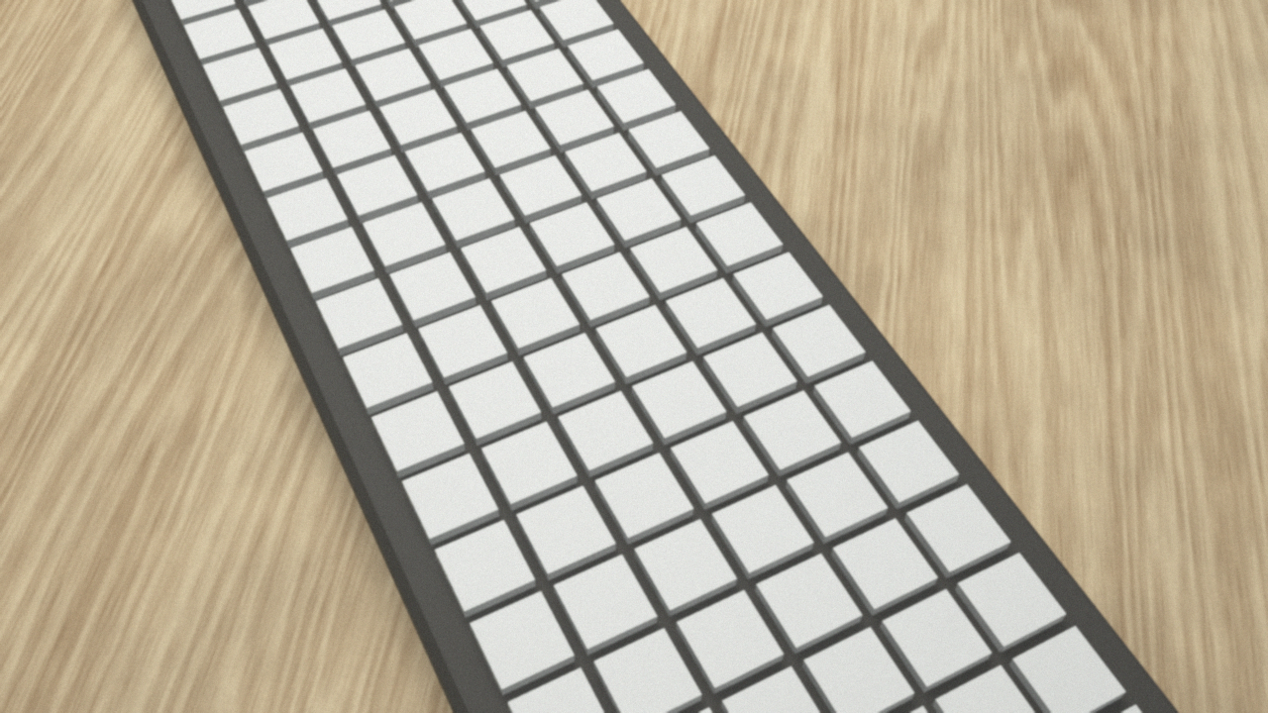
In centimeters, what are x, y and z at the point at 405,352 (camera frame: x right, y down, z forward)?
(-5.4, -0.1, 31.5)

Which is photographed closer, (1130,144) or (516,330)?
(516,330)

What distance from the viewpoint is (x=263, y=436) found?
0.320m

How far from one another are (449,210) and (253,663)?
123 millimetres

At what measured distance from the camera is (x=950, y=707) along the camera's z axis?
0.264 meters

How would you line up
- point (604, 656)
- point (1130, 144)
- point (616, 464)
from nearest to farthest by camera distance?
point (604, 656) → point (616, 464) → point (1130, 144)

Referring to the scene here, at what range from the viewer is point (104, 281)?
34.8cm

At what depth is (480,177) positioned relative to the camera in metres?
0.352

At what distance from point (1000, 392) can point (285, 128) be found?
0.655 feet

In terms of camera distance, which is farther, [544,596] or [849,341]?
[849,341]

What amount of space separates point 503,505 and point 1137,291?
178 mm

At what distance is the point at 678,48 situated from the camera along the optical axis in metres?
0.406

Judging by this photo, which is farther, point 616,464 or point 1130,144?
point 1130,144

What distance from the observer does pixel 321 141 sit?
35.6cm

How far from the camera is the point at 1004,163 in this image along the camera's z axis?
378mm

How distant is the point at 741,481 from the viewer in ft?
0.967

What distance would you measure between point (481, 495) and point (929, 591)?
0.323 feet

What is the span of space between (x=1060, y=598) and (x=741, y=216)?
12.3 cm

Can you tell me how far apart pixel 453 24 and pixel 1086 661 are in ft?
0.796

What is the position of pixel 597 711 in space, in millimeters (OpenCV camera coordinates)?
(-7, 70, 263)

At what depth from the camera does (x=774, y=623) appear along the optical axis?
27.8 centimetres

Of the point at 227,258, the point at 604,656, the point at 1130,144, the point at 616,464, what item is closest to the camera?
the point at 604,656

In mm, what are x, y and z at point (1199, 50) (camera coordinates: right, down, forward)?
(173, -94, 408)
